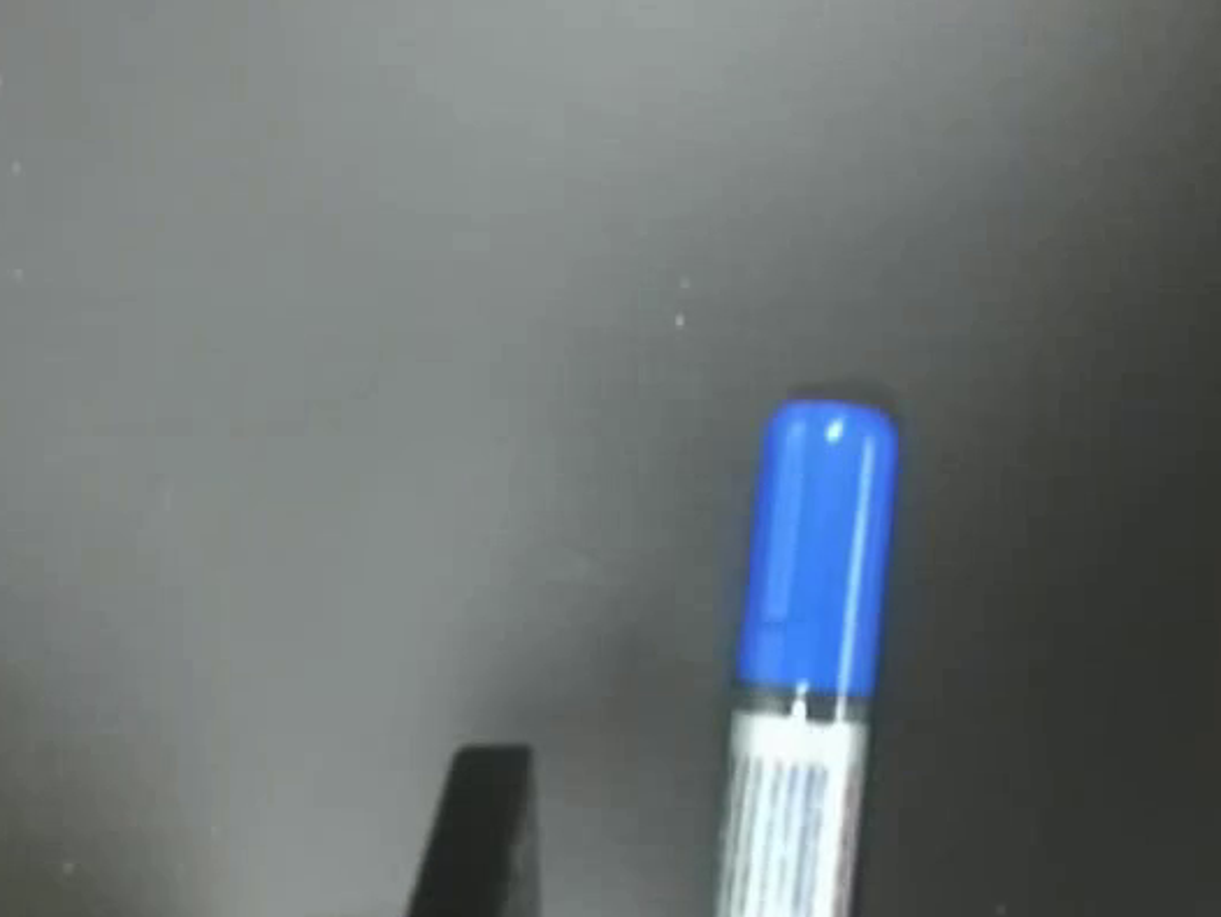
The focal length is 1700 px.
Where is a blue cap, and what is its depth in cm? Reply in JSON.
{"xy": [834, 449], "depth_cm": 21.5}
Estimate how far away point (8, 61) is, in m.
0.225
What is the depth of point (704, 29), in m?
0.224
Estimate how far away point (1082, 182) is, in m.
0.224
